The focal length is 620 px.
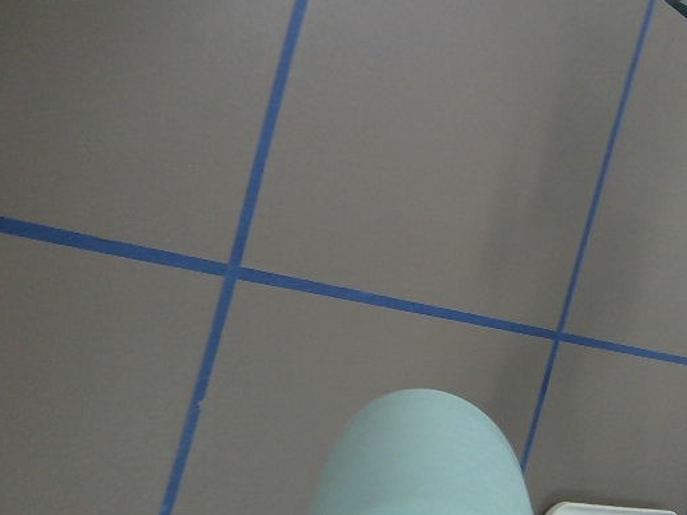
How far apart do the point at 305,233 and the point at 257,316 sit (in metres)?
0.076

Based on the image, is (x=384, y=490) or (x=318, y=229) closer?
(x=384, y=490)

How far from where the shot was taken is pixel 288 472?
530 mm

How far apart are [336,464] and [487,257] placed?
18.41 inches

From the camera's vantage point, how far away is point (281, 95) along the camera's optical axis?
18.67 inches

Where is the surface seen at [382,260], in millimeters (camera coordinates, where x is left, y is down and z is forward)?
(-35, 2, 546)

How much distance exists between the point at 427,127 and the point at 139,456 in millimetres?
354

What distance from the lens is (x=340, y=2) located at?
487mm

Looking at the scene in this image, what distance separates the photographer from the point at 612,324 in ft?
2.399

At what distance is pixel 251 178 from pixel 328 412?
21.4 cm

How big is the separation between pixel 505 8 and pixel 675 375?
55.1 cm

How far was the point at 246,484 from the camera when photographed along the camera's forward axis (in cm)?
51.2

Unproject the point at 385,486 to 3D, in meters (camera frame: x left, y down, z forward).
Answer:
(-0.010, 0.055, 0.150)

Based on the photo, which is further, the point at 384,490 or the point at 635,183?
the point at 635,183

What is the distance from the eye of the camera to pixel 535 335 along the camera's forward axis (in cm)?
66.3

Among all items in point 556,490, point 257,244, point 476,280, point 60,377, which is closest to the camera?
point 60,377

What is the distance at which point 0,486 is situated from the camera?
0.418m

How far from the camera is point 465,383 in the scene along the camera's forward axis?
62.1cm

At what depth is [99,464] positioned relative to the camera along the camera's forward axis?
1.473 ft

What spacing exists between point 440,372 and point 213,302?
0.800ft

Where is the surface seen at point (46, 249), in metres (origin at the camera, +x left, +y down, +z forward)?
(0.192, -0.005, 0.410)

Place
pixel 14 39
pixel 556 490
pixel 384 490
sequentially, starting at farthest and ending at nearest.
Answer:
pixel 556 490
pixel 14 39
pixel 384 490

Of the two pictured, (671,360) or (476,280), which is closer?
(476,280)
